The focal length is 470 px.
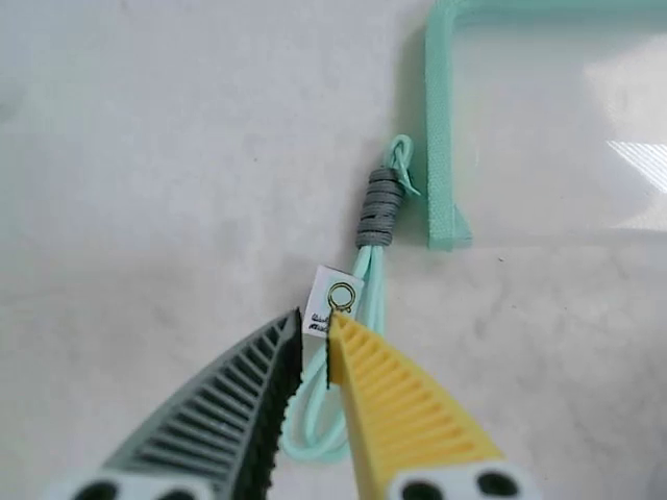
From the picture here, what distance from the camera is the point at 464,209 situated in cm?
21.7

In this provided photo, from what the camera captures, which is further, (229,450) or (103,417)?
(103,417)

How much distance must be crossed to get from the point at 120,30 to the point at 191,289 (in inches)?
5.17

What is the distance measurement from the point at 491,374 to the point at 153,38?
0.731 ft

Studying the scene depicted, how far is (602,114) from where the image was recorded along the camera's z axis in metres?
0.222

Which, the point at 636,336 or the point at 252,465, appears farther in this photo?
the point at 636,336

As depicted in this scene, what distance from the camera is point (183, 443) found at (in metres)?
0.083

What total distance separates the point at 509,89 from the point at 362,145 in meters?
0.075

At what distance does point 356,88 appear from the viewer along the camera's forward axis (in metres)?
0.225

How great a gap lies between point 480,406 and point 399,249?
0.252ft

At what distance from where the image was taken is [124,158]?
0.725 feet

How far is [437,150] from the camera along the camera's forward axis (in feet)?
0.663

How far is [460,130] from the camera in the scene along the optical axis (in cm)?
22.2

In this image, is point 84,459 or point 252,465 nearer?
point 252,465

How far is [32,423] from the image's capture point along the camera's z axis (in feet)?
0.674

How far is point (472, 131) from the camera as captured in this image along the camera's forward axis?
0.221 m

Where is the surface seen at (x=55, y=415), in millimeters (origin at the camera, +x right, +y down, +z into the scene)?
(-122, 72, 206)

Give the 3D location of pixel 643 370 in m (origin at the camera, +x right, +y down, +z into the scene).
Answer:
(0.136, 0.053, 0.207)

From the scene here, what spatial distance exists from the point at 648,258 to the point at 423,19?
15.3 cm

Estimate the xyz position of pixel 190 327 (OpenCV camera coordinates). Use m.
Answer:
(-0.064, 0.034, 0.210)

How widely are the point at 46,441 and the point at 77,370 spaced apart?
0.033 meters
